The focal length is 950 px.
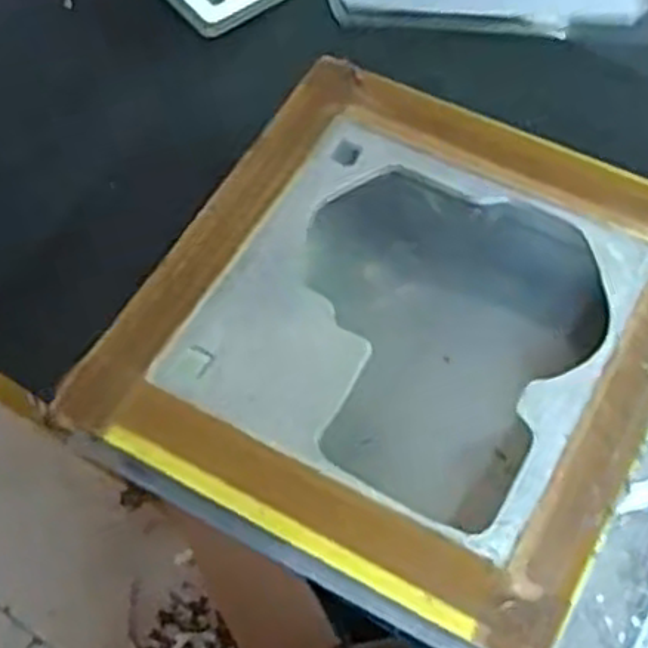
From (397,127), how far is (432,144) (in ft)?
0.063

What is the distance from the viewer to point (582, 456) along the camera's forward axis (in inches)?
13.34

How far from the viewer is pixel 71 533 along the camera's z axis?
1162 mm

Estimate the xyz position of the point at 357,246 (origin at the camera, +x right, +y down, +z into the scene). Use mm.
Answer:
(17, -38, 465)

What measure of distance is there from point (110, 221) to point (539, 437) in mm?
256

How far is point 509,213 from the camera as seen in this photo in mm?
448

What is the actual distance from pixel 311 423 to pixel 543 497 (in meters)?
0.092

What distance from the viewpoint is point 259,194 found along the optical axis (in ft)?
1.375

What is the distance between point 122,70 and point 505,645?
0.381 metres

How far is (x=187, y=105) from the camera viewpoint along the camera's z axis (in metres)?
0.526

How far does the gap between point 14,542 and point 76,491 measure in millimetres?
84

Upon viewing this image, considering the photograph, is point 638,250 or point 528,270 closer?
point 638,250

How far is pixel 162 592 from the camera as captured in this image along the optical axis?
1140 mm

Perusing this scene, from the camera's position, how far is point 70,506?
45.88 inches

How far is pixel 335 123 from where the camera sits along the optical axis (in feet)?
1.403

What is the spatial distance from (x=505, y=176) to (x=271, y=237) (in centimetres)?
10.4

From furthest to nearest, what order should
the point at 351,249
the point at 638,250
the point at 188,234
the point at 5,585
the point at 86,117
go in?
the point at 5,585, the point at 86,117, the point at 351,249, the point at 188,234, the point at 638,250

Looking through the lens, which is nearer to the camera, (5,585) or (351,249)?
(351,249)

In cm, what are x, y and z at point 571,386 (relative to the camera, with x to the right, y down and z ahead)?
(9.4, 2.4, 35.2)

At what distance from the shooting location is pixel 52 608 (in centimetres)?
114.5

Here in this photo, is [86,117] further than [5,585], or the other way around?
[5,585]

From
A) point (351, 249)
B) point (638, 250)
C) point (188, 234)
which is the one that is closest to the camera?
point (638, 250)

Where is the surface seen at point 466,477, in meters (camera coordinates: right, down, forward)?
(0.062, 0.066, 0.407)
